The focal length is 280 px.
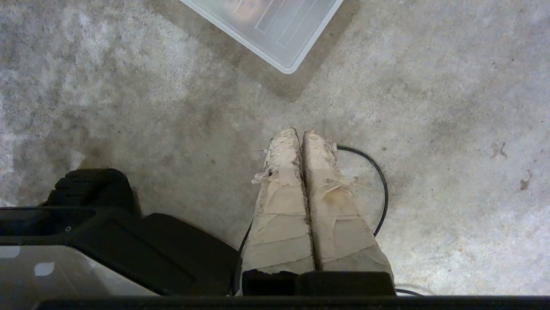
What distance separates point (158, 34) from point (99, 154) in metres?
0.239

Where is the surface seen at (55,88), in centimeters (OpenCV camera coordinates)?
(-37.3, -11.3, 46.3)

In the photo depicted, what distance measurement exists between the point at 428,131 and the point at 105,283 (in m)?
0.488

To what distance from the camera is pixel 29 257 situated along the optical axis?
262 millimetres

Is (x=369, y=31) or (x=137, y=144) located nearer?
(x=369, y=31)

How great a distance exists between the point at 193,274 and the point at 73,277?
0.397ft

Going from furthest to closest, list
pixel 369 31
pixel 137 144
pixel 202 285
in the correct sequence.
pixel 137 144, pixel 369 31, pixel 202 285

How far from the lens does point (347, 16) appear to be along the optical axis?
1.347ft

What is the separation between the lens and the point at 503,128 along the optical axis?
0.448m

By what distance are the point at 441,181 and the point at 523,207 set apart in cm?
16.0

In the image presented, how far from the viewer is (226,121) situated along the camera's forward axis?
465mm

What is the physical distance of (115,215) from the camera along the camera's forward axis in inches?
12.61

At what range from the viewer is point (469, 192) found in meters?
0.482

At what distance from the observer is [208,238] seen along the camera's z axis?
49.8 centimetres

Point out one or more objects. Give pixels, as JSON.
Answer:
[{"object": "black cable", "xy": [384, 182]}]

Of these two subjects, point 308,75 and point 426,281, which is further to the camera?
point 426,281

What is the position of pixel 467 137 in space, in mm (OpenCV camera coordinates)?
(318, -29, 455)

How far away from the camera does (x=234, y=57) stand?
435mm
